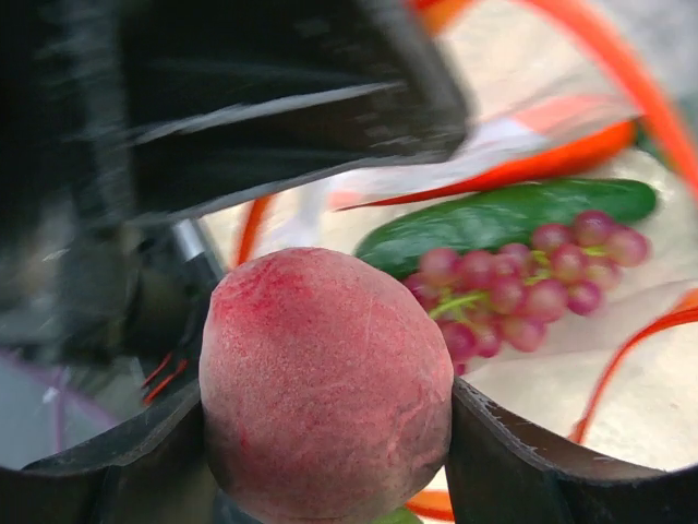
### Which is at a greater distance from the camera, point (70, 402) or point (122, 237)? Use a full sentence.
Measured from the camera, the farther of point (70, 402) and point (122, 237) is point (70, 402).

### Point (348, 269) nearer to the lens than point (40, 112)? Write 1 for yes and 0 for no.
0

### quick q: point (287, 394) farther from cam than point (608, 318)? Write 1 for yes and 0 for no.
0

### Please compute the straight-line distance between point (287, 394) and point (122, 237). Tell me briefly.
The distance separating point (287, 394) and point (122, 237) is roughly 20.3cm.

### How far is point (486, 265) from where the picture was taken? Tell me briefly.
The z-distance from the camera to point (486, 265) is 25.1cm.

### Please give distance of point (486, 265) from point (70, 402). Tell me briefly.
A string stretched from point (486, 265) to point (70, 402) would measure 32.5cm.

